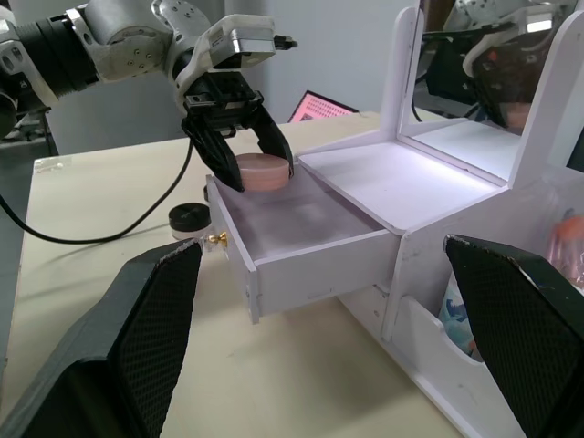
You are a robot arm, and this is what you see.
Determine whether the drawer @ (301, 237) is positioned at a distance of less than 10 cm from the camera. (Y/N)
N.
Quick one: depth of point (275, 273)?
21.7 cm.
Is point (79, 294) more in the foreground than point (383, 218)? (Y/N)
N.
how far apart point (340, 327) and point (547, 176)
20.7 cm.
